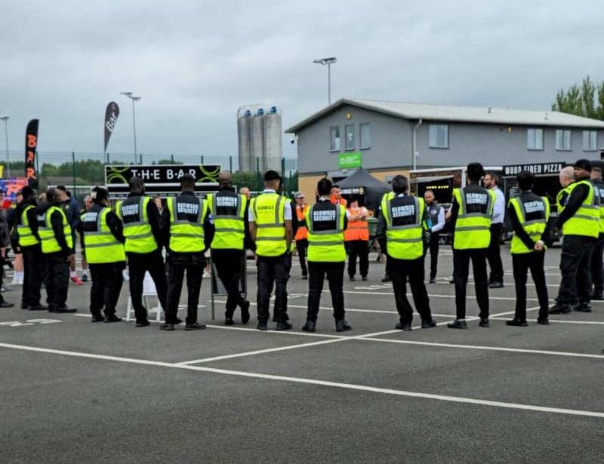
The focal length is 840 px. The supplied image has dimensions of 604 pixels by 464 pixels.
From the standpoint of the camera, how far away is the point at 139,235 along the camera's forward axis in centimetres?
1145

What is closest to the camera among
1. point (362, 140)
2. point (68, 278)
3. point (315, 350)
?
point (315, 350)

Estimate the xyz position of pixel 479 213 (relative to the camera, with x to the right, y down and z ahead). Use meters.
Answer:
(2.29, -0.23, 10.76)

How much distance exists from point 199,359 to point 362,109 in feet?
152

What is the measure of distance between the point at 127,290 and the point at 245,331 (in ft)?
22.5

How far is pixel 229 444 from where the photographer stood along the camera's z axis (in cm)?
551

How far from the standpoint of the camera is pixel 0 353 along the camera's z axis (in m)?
9.55

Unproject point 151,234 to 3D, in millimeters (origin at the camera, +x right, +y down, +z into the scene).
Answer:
(-2068, 31, 11484)

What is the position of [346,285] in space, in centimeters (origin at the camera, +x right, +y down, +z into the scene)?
(92, 110, 1717)

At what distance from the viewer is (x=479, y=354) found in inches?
341

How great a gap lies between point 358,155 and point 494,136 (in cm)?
871

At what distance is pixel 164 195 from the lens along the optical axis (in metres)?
25.2

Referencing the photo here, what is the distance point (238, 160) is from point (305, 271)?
24882 millimetres

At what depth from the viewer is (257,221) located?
11141mm

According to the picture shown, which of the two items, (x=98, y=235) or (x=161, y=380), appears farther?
(x=98, y=235)

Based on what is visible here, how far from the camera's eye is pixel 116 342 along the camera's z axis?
10.1 m

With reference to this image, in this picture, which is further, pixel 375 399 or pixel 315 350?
pixel 315 350

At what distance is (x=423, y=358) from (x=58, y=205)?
7.58 meters

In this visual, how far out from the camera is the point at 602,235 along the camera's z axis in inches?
498

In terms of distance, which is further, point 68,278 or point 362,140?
point 362,140

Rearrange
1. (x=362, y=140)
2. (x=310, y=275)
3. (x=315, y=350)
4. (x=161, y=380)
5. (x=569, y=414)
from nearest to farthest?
(x=569, y=414), (x=161, y=380), (x=315, y=350), (x=310, y=275), (x=362, y=140)

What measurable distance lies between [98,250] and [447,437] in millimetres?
7678

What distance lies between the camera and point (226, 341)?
32.9ft
